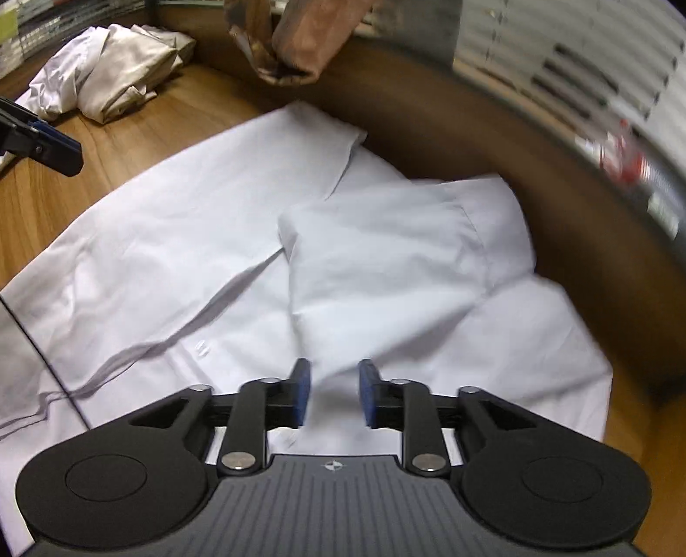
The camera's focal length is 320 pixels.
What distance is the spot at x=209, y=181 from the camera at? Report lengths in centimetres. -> Its depth is about 33 cm.
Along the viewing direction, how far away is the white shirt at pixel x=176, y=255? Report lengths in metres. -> That's 0.27 m.
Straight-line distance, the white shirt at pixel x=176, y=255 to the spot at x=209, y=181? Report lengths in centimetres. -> They're about 10 cm apart.
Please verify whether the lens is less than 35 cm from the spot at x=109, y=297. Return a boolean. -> True
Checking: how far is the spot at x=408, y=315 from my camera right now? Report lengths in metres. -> Around 0.25 m.
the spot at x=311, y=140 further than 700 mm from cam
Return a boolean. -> False
